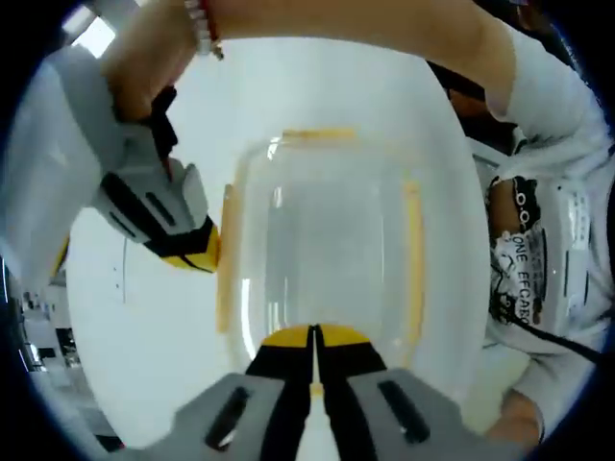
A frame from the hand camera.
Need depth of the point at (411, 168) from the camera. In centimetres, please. 21.0
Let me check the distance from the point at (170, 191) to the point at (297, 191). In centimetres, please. 15.7
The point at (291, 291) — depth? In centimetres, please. 20.2
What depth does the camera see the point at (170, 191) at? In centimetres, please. 7.4
